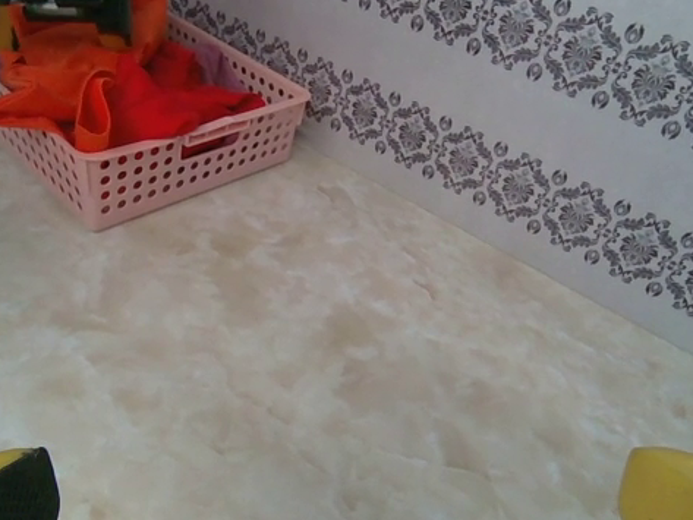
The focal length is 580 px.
Would you say pixel (607, 134) lies more than 30 cm from where the camera is? (Y/N)
Answer: Y
Distance of the pink lattice basket at (197, 144) from the lens in cm? Leave out the unit.
Answer: 49.5
how far the pink lattice basket at (197, 144) from pixel (172, 289)
Measure in cm. Leave out the unit.
Answer: 13.0
Given 24 cm, is pixel (18, 374) nearer the camera than that? (Y/N)
Answer: N
Give me the range from the camera to pixel (142, 383). Measure in cm. Leave out the unit.
Answer: 38.2
